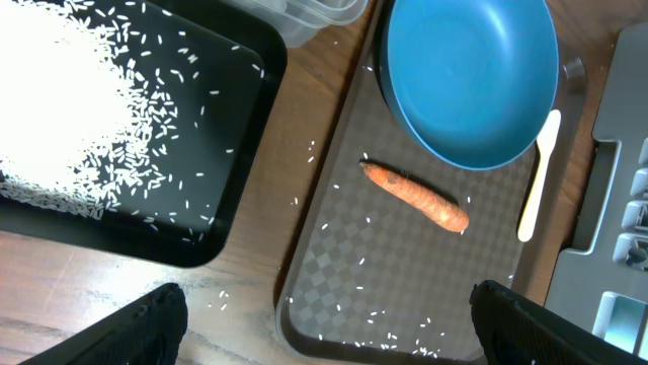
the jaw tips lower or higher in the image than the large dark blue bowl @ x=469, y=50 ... lower
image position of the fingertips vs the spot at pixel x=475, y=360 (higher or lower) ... higher
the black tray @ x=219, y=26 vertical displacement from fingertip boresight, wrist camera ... up 3 inches
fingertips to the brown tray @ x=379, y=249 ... 10 inches
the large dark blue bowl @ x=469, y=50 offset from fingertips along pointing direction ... 12 inches
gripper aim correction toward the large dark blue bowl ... right 6 inches / up 2 inches
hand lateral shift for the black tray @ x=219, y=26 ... left 3 inches
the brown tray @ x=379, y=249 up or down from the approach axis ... down
